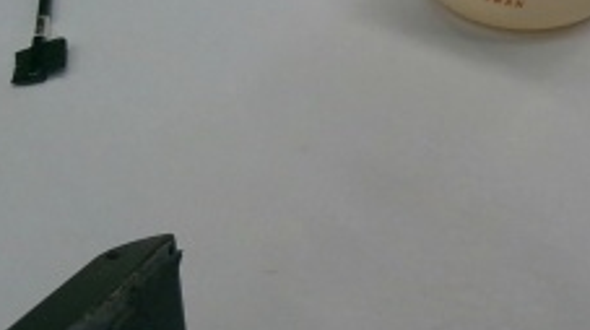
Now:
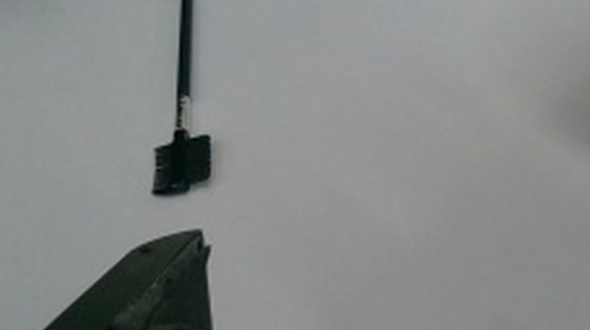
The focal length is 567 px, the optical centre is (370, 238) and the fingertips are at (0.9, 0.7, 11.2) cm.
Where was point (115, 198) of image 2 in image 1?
out of view
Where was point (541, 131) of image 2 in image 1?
[349, 21]
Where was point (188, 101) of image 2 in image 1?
[47, 17]
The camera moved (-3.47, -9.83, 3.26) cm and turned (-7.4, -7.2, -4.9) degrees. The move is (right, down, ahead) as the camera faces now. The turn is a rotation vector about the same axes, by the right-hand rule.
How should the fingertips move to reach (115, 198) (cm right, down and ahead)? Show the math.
In image 1: out of view, so can't triangulate
Depth by eye: about 23.3 cm
Right of the camera = (x - centre x) * depth / focal length = (115 - 370) * 23.3 / 567 = -10.5 cm
Down from the camera = (y - centre y) * depth / focal length = (198 - 238) * 23.3 / 567 = -1.6 cm
From the fingertips = (right, down, depth) - fingertips = (-10.5, -1.6, 23.3) - (0.9, 0.7, 11.2) = (-11.4, -2.3, 12.1) cm
If I closed now, would that point be between the fingertips? no
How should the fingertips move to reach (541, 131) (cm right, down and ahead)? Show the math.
In image 1: (349, 21)
Lens distortion: small
Corrected for the turn = (349, 21) rotated by (7.4, 7.2, 4.9) degrees = (445, -67)
Parallax in y = -67 - 131 = -198 px
Pixels from centre = -67 - 238 = -305 px
Depth = (focal length * move down - pixels from centre * move ahead) / parallax = (567 * (-9.83) - (-305) * 3.26) / (-198) = (-5573.61 - (-994.3)) / (-198) = -4579.31 / (-198) = 23.1 cm
Right of the camera = (x - centre x) * depth / focal length = (541 - 370) * 23.1 / 567 = 7.0 cm
Down from the camera = (y - centre y) * depth / focal length = (131 - 238) * 23.1 / 567 = -4.4 cm
From the fingertips = (right, down, depth) - fingertips = (7.0, -4.4, 23.1) - (0.9, 0.7, 11.2) = (6.1, -5.1, 11.9) cm
If I closed now, would that point be between the fingertips? no
